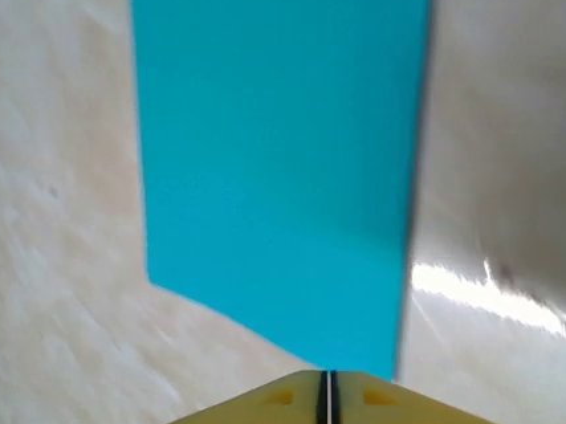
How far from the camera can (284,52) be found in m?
0.130

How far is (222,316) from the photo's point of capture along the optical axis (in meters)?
0.174

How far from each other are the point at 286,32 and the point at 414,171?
0.047 metres

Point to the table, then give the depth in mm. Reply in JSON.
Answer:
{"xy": [24, 208], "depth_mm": 236}

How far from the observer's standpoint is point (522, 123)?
0.328ft

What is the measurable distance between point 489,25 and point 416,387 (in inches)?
3.52

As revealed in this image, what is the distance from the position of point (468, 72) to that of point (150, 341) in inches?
6.07

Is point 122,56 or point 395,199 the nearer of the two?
point 395,199

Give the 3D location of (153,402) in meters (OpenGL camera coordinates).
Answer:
(-0.051, -0.076, -0.214)

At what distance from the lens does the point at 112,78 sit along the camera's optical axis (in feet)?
0.575

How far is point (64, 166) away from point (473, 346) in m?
0.164

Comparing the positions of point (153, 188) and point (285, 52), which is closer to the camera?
point (285, 52)

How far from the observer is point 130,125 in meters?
0.176

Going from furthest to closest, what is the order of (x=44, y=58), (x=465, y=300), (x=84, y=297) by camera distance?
1. (x=84, y=297)
2. (x=44, y=58)
3. (x=465, y=300)

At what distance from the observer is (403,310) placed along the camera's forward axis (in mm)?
129

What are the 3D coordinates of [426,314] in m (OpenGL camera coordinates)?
(0.035, -0.025, -0.126)

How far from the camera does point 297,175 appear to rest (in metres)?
0.138

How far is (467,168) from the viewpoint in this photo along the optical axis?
110 mm
